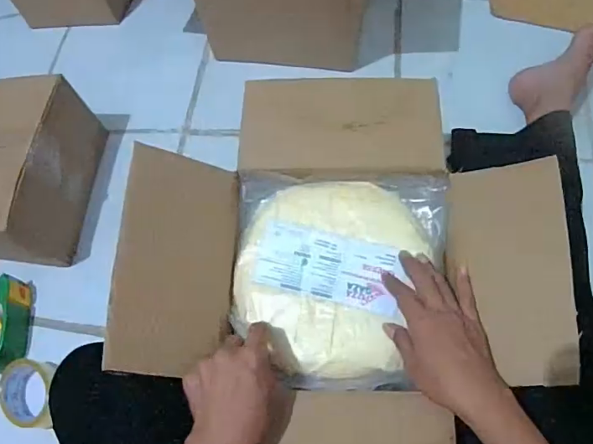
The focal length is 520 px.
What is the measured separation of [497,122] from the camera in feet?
2.29

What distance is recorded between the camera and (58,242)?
684mm

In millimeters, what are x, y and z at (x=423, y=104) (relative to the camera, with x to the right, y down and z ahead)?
(138, -132, 549)

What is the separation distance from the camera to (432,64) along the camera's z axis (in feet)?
2.51

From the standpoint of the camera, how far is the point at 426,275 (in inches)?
18.42

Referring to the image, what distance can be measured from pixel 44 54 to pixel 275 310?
703mm

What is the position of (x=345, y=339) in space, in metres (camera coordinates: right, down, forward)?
(0.046, 0.111, 0.480)

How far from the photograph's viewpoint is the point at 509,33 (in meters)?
0.78

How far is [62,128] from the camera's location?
656 mm

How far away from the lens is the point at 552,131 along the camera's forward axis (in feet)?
2.15

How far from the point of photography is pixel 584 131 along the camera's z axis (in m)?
0.70

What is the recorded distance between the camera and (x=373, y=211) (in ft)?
1.72

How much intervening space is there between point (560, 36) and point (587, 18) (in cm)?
7.1

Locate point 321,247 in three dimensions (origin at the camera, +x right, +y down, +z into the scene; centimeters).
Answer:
(2.5, 2.5, 51.1)
